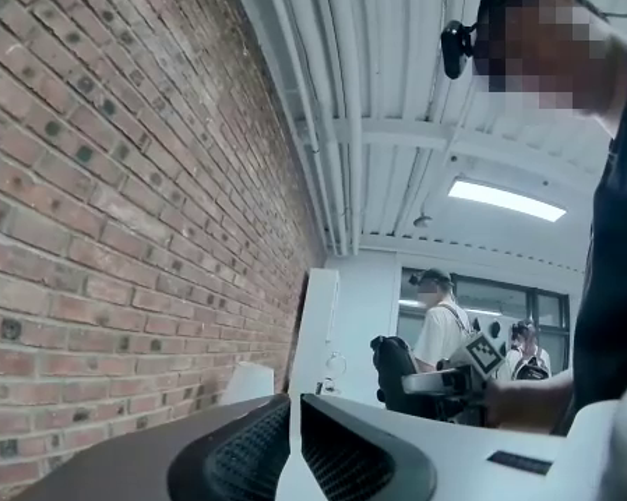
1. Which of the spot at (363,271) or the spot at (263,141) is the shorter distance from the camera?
The spot at (263,141).
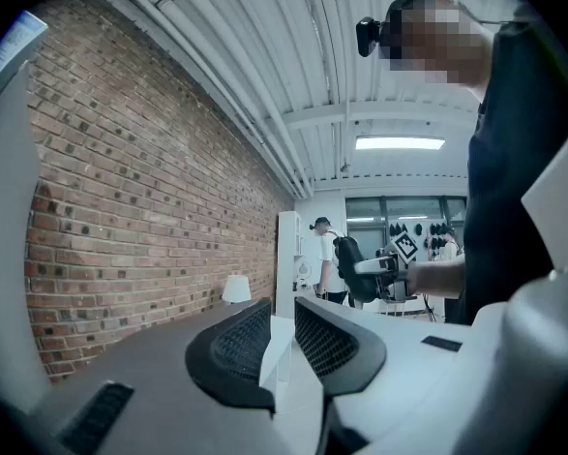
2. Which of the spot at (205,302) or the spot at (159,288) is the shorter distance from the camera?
The spot at (159,288).
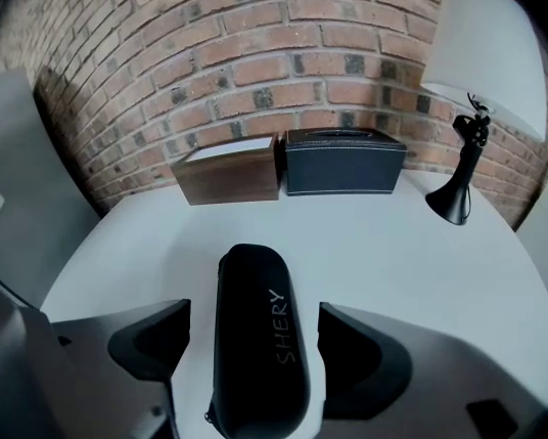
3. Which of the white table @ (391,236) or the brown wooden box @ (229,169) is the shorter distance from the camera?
The white table.
